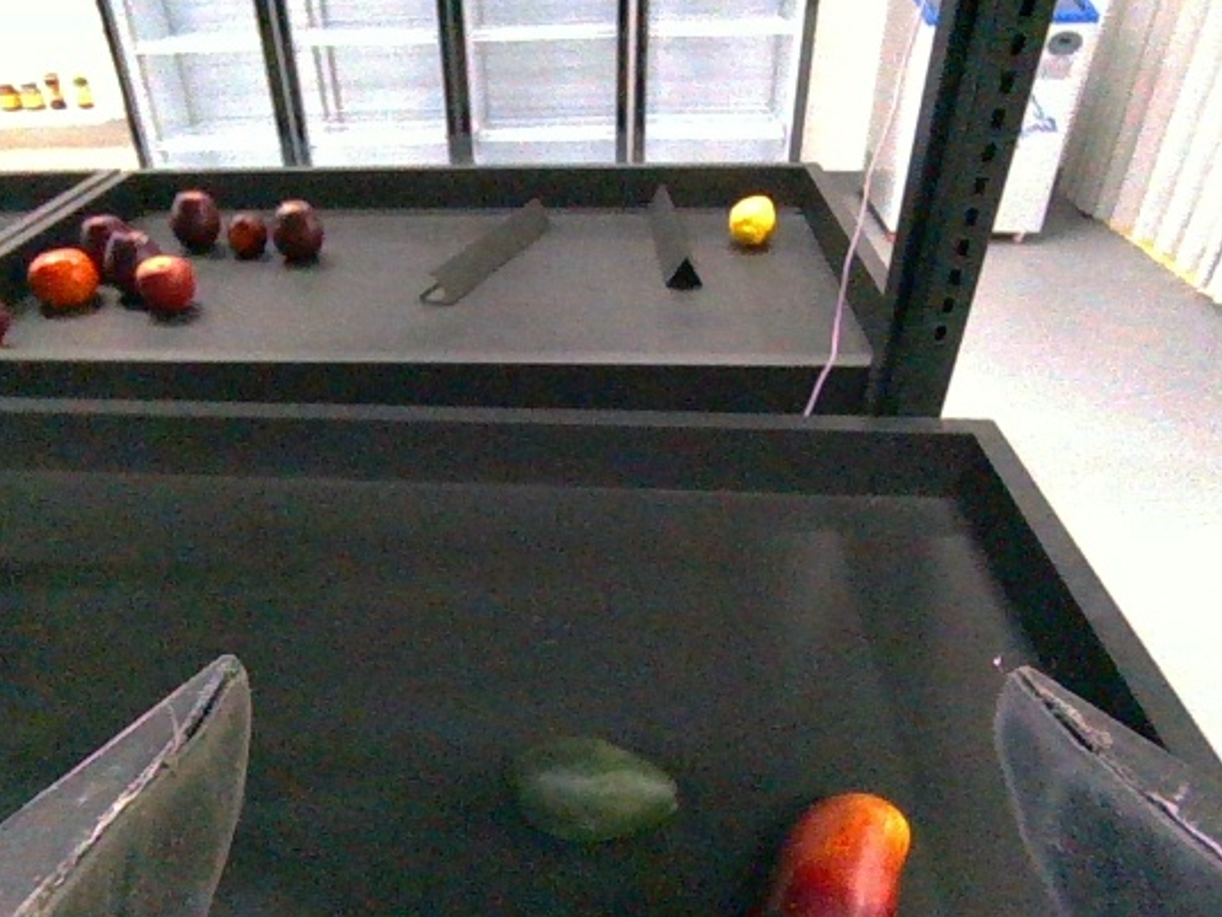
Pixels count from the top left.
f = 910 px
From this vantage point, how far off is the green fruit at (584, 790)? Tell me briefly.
The distance between the lens and the green fruit at (584, 790) is 51.6 centimeters.
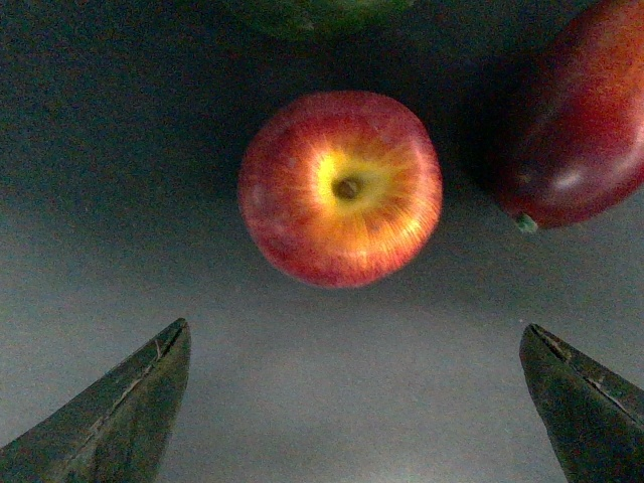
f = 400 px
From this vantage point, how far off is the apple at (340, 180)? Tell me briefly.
The distance between the lens and the apple at (340, 180) is 13.5 centimeters.
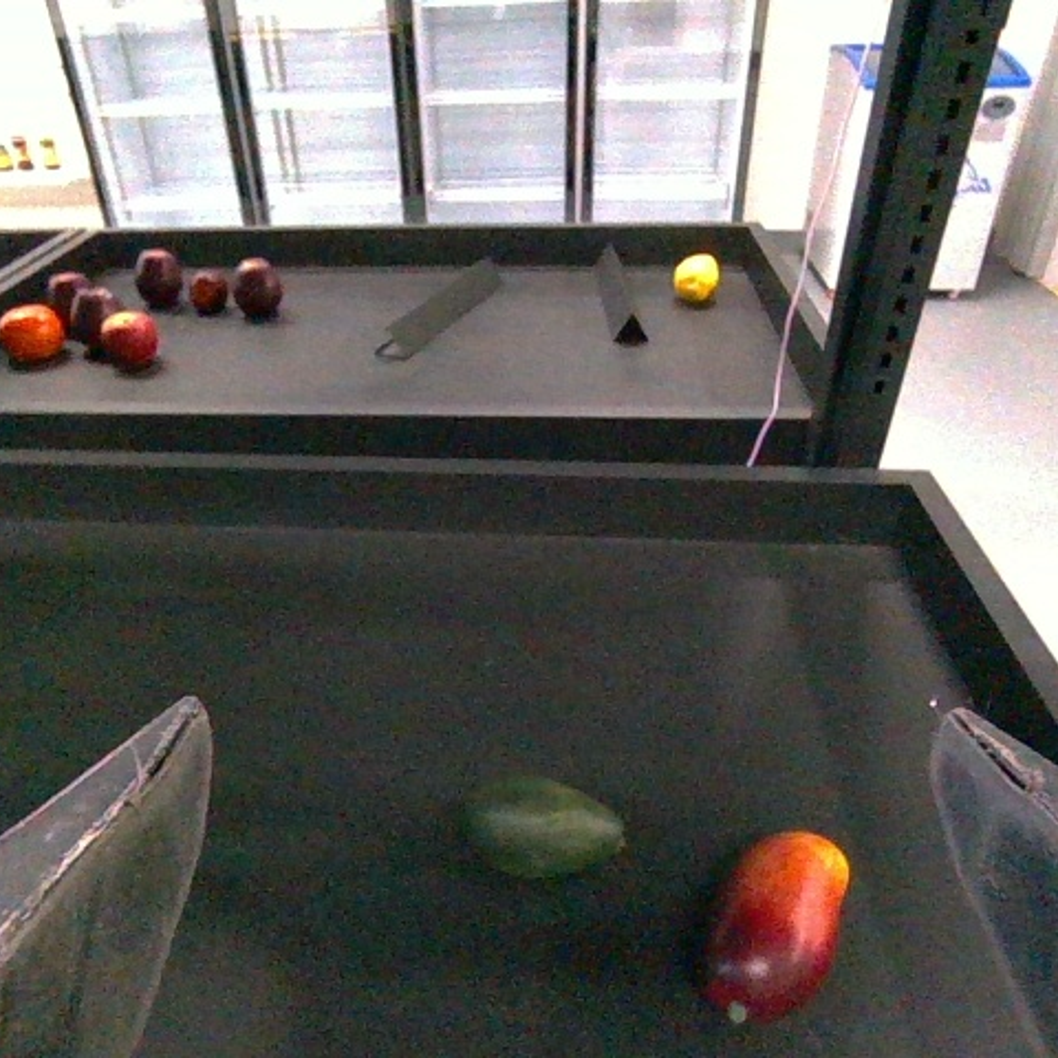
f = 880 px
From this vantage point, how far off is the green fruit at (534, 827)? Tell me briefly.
The distance between the lens and the green fruit at (534, 827) is 51.6 centimeters.
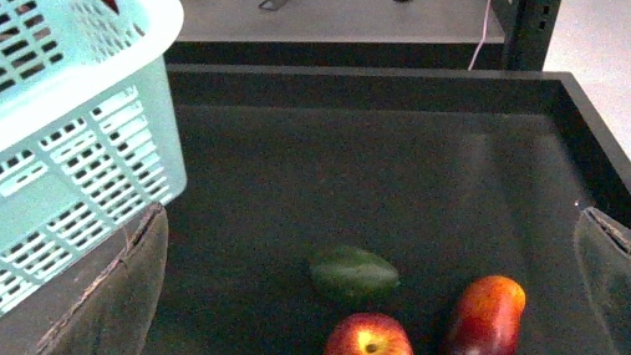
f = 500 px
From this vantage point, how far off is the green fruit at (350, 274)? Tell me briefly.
The distance between the lens and the green fruit at (350, 274) is 51.7 centimeters.
